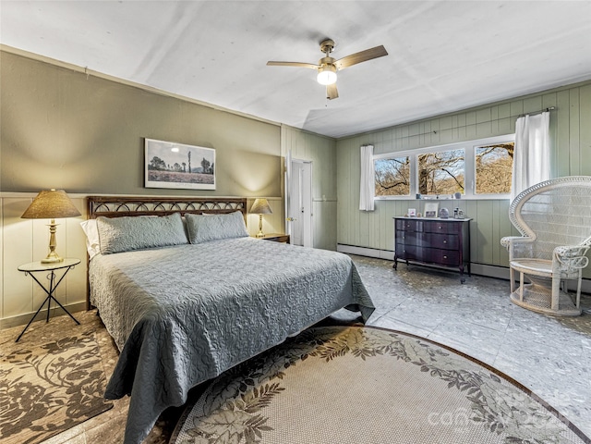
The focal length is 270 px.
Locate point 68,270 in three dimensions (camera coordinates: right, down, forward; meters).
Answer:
(-2.46, 0.53, 2.92)

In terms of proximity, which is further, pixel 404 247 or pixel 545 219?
pixel 404 247

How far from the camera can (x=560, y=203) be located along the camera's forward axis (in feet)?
10.7

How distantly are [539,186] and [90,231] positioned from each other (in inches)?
207

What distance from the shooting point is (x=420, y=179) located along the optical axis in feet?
16.2

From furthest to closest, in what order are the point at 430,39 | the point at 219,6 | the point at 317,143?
the point at 317,143, the point at 430,39, the point at 219,6

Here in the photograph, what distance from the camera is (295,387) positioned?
5.74 ft

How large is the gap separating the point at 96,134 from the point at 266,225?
2707mm

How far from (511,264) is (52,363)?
4658 mm

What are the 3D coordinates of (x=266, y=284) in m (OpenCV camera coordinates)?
(-0.20, 0.43, 1.87)

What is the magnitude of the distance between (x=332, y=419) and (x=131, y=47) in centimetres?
346

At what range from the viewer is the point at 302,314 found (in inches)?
82.9

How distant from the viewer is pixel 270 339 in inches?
73.9

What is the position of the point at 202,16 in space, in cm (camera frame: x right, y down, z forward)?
(-75, -166, 219)

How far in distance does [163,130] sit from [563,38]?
4.41 m

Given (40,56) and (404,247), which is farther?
(404,247)

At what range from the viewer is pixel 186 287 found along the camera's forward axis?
5.52 feet

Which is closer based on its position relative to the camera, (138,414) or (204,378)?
(138,414)

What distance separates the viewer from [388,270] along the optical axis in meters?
4.63

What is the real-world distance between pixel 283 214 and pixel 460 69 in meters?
3.32

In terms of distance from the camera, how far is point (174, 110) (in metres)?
3.70

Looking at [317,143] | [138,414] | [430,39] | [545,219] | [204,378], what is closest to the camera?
[138,414]

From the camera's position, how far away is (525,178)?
3.72 meters
